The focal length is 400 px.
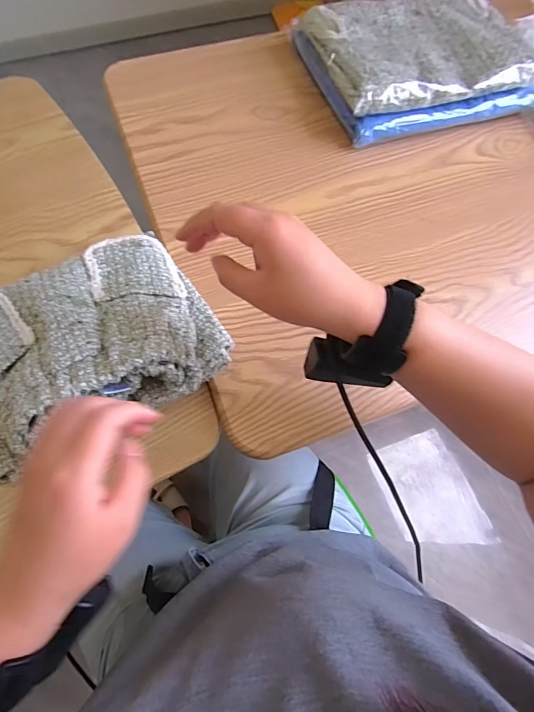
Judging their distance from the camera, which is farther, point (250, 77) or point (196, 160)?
point (250, 77)

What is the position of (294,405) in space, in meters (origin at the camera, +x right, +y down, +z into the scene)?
(0.027, 0.050, 0.397)

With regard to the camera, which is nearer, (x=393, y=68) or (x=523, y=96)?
(x=393, y=68)

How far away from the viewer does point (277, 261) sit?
0.254 m

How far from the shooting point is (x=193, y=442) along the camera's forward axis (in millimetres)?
387

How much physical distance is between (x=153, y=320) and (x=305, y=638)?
0.257 m

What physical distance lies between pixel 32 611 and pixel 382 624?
184 mm

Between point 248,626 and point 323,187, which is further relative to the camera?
point 323,187

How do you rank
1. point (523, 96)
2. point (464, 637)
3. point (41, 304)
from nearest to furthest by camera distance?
point (464, 637) → point (41, 304) → point (523, 96)

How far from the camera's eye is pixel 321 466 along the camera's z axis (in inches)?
24.47

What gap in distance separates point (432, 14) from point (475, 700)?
744 millimetres

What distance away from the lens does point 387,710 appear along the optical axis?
0.168 metres

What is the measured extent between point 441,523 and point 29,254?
1132mm

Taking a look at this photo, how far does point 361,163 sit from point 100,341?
40.7cm

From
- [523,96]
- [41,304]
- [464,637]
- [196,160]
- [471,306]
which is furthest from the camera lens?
[523,96]

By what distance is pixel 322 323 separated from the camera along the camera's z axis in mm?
269

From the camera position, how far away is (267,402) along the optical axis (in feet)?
1.302

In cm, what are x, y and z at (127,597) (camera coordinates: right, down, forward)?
(-17.9, 30.9, 48.6)

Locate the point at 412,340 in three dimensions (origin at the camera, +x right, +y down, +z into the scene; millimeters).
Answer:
(95, -10, 269)

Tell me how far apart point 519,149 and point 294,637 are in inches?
25.61

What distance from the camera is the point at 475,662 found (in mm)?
197

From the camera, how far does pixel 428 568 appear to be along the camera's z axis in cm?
105.8

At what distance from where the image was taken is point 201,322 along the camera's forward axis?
39.5cm
